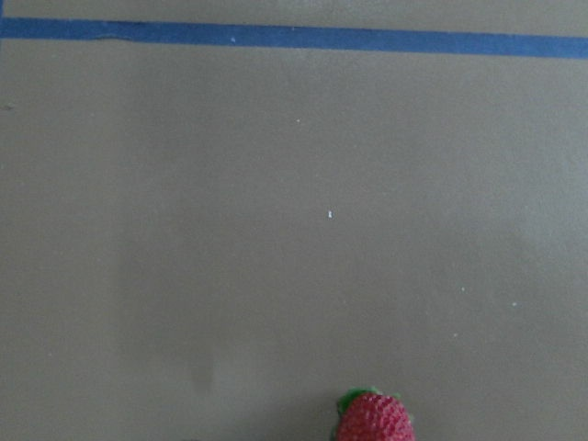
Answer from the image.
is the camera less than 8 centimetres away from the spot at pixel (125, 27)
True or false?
false

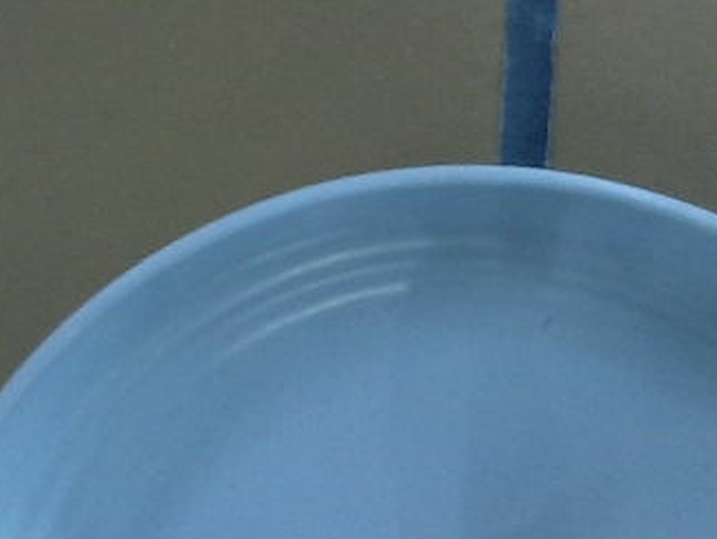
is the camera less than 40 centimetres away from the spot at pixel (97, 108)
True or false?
true

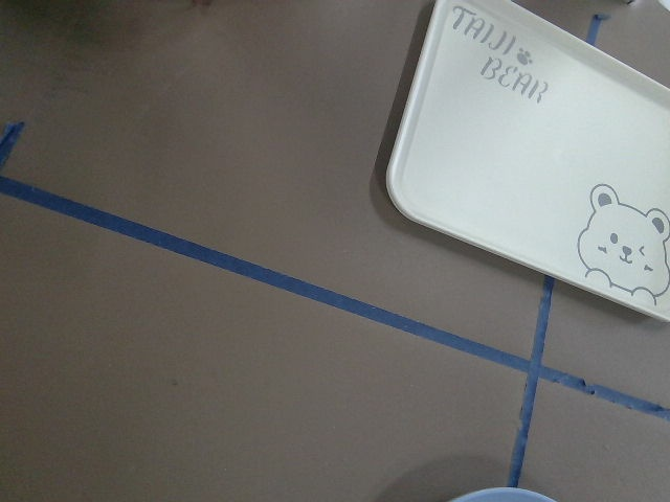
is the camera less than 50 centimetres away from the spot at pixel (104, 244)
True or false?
true

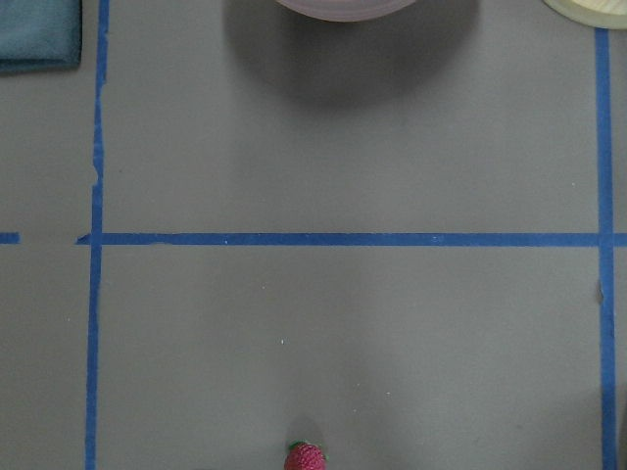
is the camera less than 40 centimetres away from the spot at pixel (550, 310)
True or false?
true

